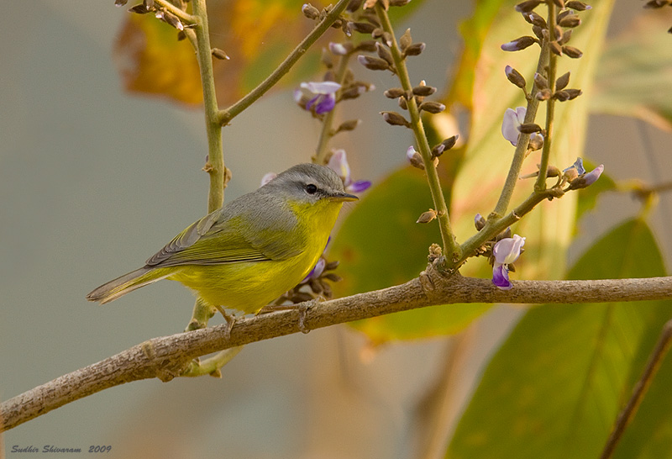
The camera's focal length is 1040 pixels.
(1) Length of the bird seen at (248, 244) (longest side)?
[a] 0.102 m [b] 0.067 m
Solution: [a]
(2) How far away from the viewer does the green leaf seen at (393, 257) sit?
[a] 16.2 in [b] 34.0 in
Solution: [a]
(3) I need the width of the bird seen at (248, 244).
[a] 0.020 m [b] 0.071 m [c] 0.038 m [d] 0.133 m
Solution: [c]
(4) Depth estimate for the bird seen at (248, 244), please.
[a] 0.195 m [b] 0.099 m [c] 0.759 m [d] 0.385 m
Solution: [d]
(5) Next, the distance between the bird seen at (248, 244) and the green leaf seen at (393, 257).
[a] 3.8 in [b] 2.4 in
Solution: [b]
